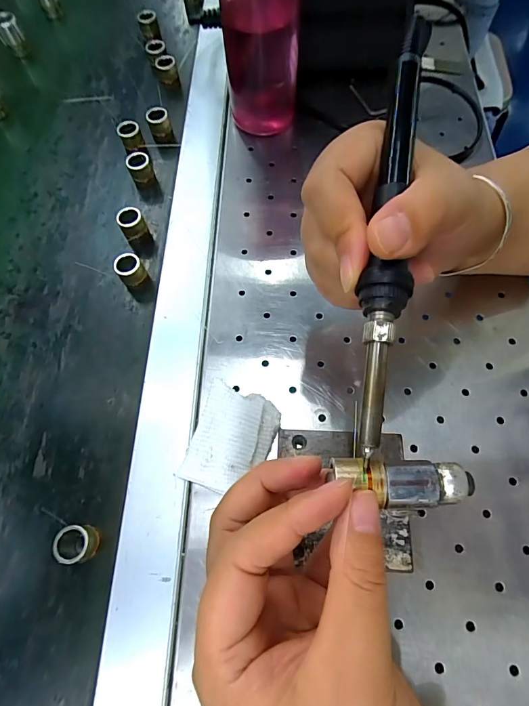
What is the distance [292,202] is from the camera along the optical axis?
13.12 inches

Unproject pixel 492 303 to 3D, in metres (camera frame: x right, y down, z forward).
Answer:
(0.176, -0.037, 0.291)

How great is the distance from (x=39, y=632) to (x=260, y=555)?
0.182m

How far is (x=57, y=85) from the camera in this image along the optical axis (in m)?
0.439

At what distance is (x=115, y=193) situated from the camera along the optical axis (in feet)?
1.178

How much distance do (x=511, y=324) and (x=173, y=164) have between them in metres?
0.330

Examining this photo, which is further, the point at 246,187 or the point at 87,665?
the point at 246,187

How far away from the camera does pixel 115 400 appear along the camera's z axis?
26.8 cm

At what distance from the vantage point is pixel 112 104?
0.421 metres

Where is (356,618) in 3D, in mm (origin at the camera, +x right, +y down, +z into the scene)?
(30, 86, 115)

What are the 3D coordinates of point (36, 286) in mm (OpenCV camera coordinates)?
(-184, -53, 316)

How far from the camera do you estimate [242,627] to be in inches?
4.78

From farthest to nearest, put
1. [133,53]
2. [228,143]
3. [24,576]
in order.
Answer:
1. [133,53]
2. [228,143]
3. [24,576]

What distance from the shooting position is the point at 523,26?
2.039 m

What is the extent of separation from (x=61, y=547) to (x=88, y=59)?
50.7 cm

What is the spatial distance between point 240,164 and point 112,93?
191 mm

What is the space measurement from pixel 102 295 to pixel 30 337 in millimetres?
61

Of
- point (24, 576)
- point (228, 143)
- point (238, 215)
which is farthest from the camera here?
point (228, 143)

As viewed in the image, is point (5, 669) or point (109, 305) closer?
point (5, 669)

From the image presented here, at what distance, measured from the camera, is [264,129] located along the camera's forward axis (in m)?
0.374

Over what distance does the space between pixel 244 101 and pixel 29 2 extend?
0.454 m

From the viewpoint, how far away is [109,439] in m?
0.256

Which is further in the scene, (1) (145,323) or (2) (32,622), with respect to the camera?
(1) (145,323)
